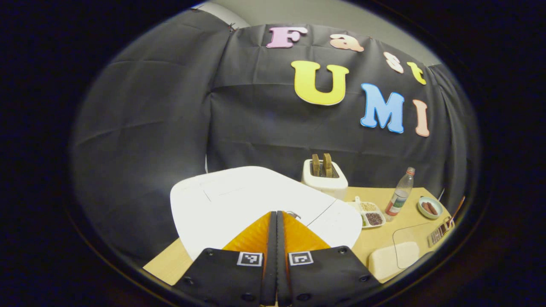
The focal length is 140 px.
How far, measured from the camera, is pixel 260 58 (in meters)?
0.675

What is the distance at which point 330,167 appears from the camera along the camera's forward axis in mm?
416

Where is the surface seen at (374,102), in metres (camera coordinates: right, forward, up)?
(0.595, 0.587, 0.353)

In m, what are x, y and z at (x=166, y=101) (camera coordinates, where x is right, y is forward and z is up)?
(-0.586, 0.510, 0.329)

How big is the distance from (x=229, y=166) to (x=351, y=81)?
0.996 metres

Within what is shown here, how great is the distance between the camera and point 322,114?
684mm

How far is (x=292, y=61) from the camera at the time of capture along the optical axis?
640 mm

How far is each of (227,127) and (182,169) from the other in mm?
425

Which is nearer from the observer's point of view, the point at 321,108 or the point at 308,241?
the point at 308,241

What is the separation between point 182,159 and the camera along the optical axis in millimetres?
703

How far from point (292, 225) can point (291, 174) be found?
71.9cm

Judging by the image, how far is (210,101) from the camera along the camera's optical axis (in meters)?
0.812

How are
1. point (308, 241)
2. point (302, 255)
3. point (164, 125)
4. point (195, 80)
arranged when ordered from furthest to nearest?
point (195, 80) → point (164, 125) → point (308, 241) → point (302, 255)

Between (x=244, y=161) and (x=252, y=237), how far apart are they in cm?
78.0

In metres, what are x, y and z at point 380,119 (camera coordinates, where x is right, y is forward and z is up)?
(0.641, 0.605, 0.241)

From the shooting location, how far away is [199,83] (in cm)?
67.8

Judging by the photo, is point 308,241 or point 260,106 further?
point 260,106

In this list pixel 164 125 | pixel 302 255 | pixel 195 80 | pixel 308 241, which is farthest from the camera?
pixel 195 80

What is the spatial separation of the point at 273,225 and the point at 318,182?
0.290 metres

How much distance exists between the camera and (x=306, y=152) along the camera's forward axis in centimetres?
76.5

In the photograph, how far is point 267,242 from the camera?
3.42 inches

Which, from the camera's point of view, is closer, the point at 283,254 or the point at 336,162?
the point at 283,254

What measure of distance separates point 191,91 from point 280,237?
92.0 cm
